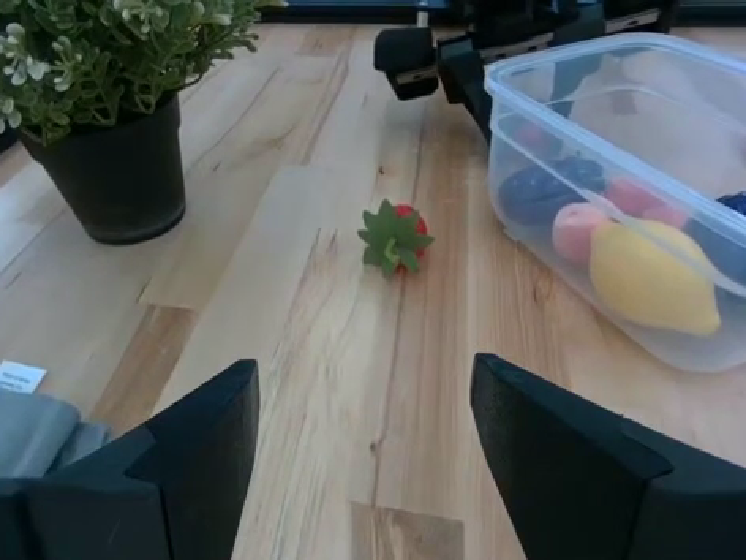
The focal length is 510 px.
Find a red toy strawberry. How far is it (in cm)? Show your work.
Location: (395, 234)
Endpoints: (365, 241), (427, 230)
Span in the image = √((427 - 365)² + (241 - 230)²) = 63 px
Real span ≈ 3.3 cm
Depth = focal length · real span / span in the image = 510 · 3.3 / 63 = 26.7 cm
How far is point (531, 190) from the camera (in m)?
0.26
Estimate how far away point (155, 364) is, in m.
0.24
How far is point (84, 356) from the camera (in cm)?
24.5
